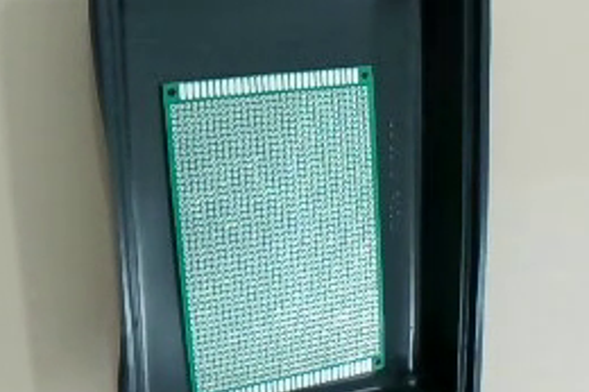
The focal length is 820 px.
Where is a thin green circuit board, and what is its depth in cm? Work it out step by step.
Position in the image: (272, 152)
Edge pixels: (267, 76), (293, 390)
Apparent span = √((293 − 267)² + (390 − 76)²) = 315 px
Physical span ≈ 11.8 cm
Depth = focal length × physical span / apparent span = 820 × 11.8 / 315 = 30.7 cm
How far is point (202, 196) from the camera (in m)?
0.281
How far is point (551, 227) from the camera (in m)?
0.343
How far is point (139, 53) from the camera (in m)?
0.266
